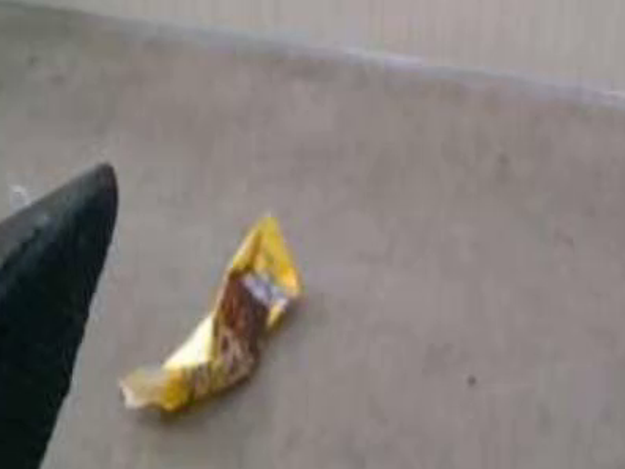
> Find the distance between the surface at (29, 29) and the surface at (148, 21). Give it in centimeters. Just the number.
17.6
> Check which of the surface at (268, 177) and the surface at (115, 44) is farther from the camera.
surface at (115, 44)
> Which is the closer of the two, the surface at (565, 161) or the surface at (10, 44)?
surface at (565, 161)
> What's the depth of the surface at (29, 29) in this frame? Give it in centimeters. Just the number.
120.5
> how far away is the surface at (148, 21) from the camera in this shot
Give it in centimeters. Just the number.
123.5
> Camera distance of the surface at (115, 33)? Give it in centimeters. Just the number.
120.4
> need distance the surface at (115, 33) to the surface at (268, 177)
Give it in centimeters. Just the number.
43.6
